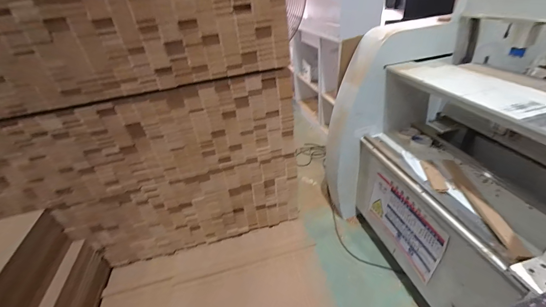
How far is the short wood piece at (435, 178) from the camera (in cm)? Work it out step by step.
Edges: (425, 160), (444, 192)
True size ~ 13.4 cm
Apparent size = sqrt((444 - 425)**2 + (192 - 160)**2) = 37 px
Focal length ~ 250 px
Distance from the camera = focal length * true size / apparent size = 250 * 13.4 / 37 = 90.5 cm
